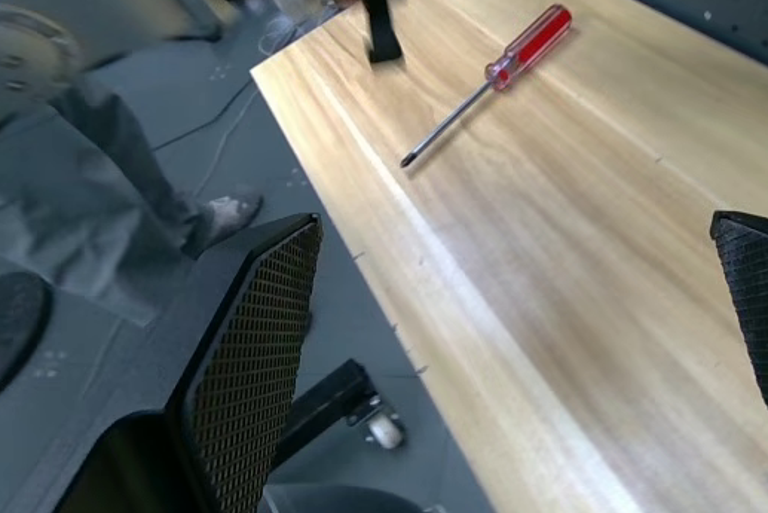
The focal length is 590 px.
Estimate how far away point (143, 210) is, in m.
0.958
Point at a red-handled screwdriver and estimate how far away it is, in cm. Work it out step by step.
Pixel: (551, 24)
Endpoints: (402, 166), (568, 11)
Apparent span = sqrt((568 - 402)^2 + (166 - 11)^2) = 227 px
Physical span ≈ 17.7 cm
Depth = focal length * physical span / apparent span = 590 * 17.7 / 227 = 46.0 cm
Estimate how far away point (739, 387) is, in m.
0.271
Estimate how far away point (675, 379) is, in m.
0.282
